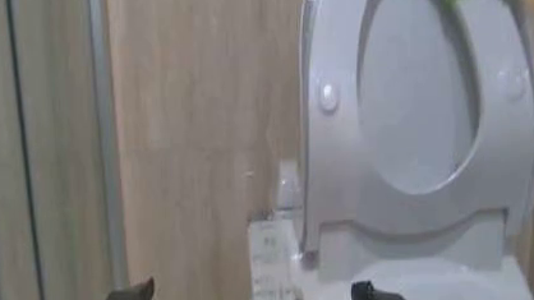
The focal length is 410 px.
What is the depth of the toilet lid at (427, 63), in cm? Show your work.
Actual span ≈ 38.0 cm
Edge pixels: (300, 65), (531, 62)
Span in pixels = √((531 − 300)² + (65 − 62)²) = 231 px
Depth = focal length × actual span ÷ span in pixels = 410 × 38.0 ÷ 231 = 67.4 cm
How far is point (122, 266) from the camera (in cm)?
78.8
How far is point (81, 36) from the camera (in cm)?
80.8
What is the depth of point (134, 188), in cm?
102.5
